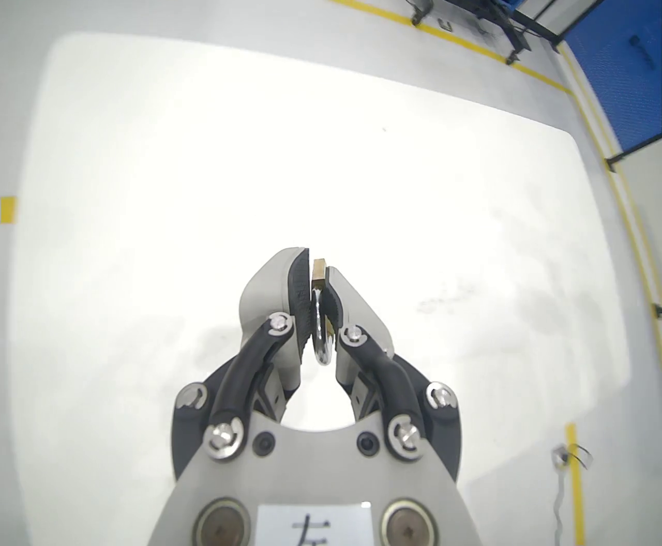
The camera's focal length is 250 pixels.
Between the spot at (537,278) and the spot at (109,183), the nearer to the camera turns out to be the spot at (109,183).
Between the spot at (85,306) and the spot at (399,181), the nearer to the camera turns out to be the spot at (85,306).
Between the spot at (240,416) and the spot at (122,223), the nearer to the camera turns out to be the spot at (240,416).
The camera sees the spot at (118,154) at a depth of 0.240 m.
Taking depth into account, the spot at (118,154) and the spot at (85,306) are 0.154 m apart.
